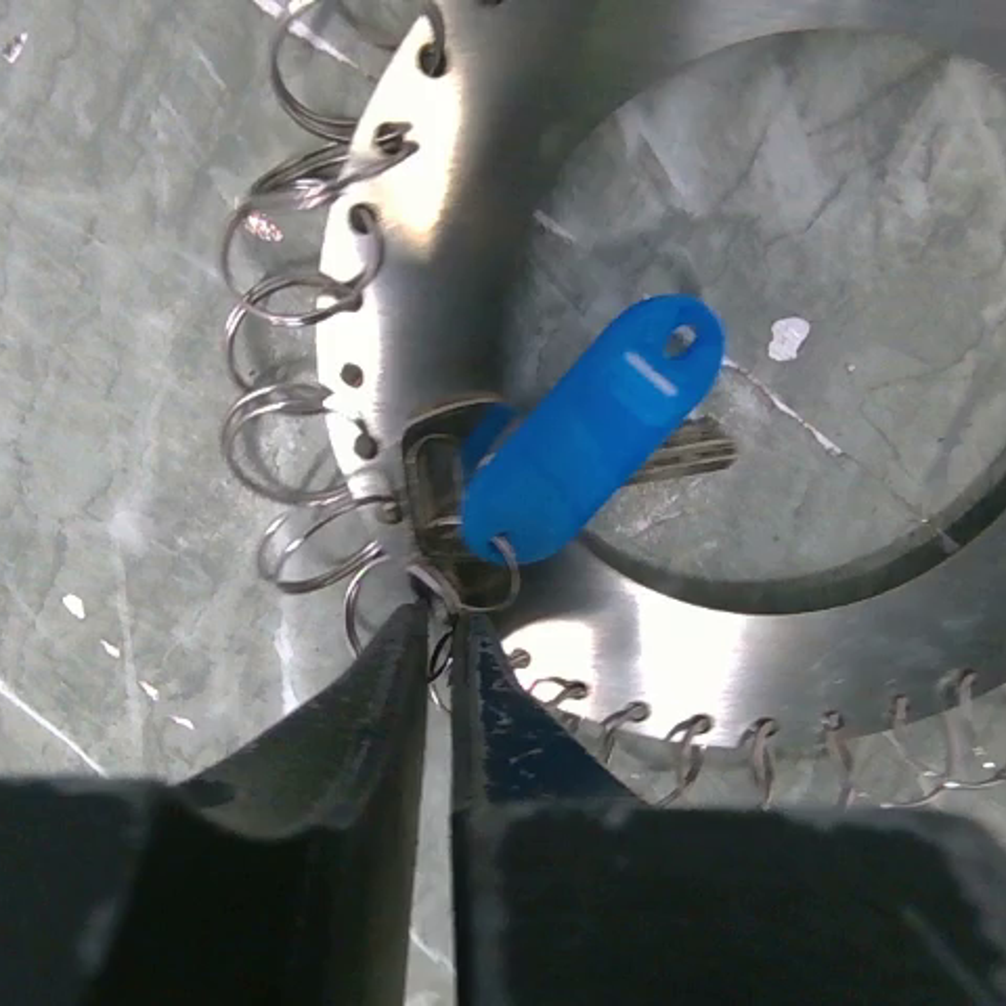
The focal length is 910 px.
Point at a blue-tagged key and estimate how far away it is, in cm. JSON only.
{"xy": [638, 382], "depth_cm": 12.7}
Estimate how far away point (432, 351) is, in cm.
13.9
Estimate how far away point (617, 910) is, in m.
0.031
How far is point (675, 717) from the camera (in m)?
0.164
